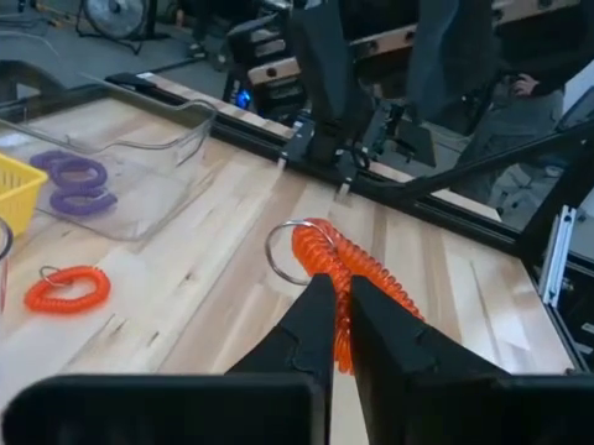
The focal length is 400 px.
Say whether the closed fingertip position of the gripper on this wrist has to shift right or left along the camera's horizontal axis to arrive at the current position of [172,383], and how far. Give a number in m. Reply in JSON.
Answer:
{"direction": "left", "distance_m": 0.024}

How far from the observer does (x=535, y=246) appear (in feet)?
2.03

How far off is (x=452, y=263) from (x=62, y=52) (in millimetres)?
3676

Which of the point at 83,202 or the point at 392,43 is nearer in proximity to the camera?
the point at 392,43

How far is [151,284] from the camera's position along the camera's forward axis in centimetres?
35.0

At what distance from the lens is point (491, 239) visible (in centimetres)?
63.8

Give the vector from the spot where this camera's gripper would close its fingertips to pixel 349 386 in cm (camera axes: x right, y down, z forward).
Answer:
(3.0, 11.4, 21.5)

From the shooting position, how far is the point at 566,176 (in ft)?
1.88

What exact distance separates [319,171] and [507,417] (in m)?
0.60

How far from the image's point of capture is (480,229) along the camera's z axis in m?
0.64

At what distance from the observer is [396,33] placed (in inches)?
8.18

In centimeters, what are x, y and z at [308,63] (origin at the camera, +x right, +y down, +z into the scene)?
(0.6, -8.0, 20.2)

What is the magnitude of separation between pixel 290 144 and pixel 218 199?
0.21 meters

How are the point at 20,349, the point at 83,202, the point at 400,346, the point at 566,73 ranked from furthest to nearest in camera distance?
the point at 83,202 → the point at 20,349 → the point at 566,73 → the point at 400,346

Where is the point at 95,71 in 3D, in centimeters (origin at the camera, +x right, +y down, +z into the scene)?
(-154.0, -116.2, 309.4)

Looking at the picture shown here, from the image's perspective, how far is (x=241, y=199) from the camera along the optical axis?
520mm

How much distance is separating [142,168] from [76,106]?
18.6cm

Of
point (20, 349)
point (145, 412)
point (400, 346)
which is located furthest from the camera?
point (20, 349)

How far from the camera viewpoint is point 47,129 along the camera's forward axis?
51.3 centimetres

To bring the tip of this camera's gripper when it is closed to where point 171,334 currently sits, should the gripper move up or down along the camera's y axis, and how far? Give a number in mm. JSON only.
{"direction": "down", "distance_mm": 67}

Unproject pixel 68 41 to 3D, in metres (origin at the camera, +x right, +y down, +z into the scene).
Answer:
(-1.978, -1.572, 3.500)

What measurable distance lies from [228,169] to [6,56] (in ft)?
1.07

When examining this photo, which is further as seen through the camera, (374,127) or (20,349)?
(374,127)

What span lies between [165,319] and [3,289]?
11.8 centimetres

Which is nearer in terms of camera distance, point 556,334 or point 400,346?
point 400,346

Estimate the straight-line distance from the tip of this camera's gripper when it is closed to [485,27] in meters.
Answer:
0.15

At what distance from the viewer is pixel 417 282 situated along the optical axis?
48.5 cm
